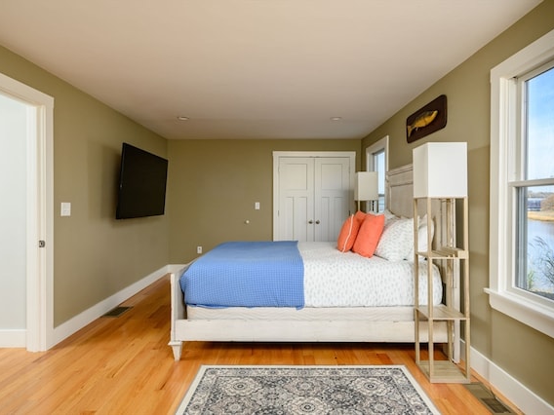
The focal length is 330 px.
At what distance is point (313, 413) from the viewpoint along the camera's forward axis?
73.4 inches

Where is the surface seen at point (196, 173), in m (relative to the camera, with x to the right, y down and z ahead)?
(-1.37, -0.58, 5.75)

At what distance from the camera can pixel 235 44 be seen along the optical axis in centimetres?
228

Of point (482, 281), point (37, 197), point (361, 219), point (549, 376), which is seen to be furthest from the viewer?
point (361, 219)

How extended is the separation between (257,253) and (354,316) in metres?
1.06

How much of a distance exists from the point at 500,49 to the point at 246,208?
428 cm

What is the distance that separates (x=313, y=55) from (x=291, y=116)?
1.70m

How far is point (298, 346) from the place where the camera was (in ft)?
9.14

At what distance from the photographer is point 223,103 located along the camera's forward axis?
142 inches

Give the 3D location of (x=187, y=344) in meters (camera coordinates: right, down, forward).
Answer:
(-0.76, 1.17, 2.87)

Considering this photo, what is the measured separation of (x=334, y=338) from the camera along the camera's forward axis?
2527 mm

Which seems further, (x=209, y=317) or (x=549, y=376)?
(x=209, y=317)

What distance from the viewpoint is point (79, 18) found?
78.7 inches

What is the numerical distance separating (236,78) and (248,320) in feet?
6.60

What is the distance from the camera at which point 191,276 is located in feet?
8.49

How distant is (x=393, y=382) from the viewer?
2.17m

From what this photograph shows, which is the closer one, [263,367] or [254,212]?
[263,367]

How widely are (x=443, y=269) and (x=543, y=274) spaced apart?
2.72 feet

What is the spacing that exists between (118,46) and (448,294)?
2966 millimetres

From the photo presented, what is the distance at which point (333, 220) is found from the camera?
224 inches

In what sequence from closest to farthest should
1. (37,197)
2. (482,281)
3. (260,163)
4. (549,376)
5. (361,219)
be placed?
(549,376)
(482,281)
(37,197)
(361,219)
(260,163)

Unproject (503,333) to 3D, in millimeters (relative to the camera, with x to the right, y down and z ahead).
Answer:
(1436, 800, 2041)

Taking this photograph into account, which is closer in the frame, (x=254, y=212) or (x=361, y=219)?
(x=361, y=219)
